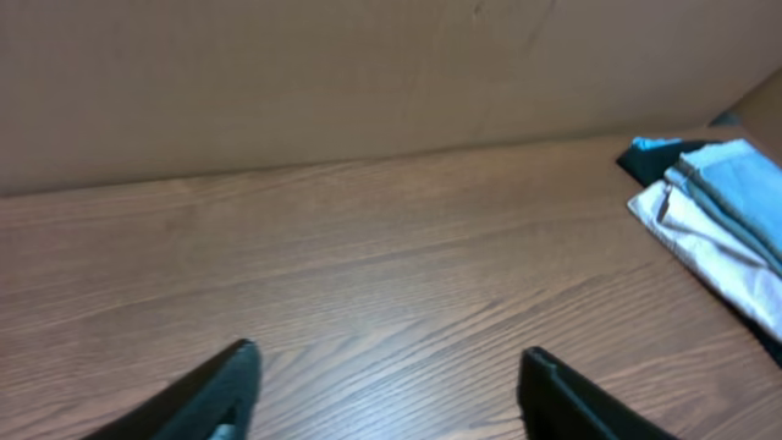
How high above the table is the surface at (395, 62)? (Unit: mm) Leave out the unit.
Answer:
171
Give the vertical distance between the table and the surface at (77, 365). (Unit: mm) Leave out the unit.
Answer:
0
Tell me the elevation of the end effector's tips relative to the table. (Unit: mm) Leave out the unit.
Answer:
329
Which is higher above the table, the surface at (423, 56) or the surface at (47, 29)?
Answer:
surface at (47, 29)
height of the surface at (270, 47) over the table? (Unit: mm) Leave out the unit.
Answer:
192
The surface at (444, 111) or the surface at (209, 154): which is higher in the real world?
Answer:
surface at (444, 111)
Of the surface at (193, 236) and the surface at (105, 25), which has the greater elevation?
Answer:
surface at (105, 25)
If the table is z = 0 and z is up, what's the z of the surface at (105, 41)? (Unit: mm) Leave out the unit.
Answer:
198
